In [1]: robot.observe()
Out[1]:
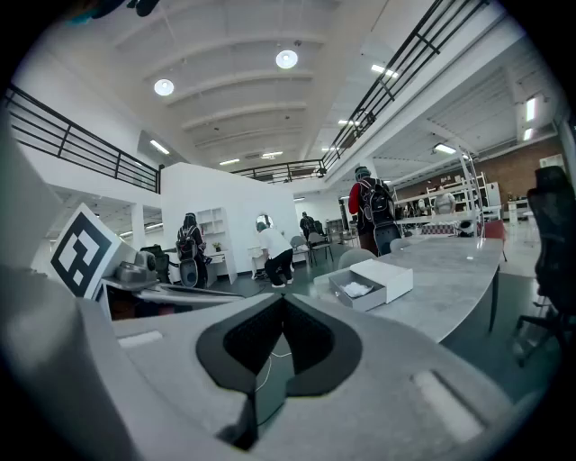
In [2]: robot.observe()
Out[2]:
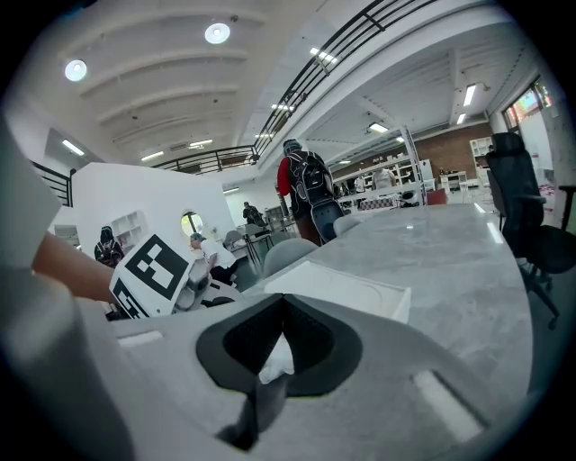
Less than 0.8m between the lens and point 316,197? No
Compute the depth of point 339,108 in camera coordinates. Close to 1.92m.
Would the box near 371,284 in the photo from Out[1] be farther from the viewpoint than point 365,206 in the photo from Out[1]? No
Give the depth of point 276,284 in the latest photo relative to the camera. Its depth is about 0.30m.
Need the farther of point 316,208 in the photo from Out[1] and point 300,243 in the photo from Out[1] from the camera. My answer is point 316,208 in the photo from Out[1].
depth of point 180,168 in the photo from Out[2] 3.73m or so.
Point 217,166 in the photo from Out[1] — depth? Estimated at 6.48m.
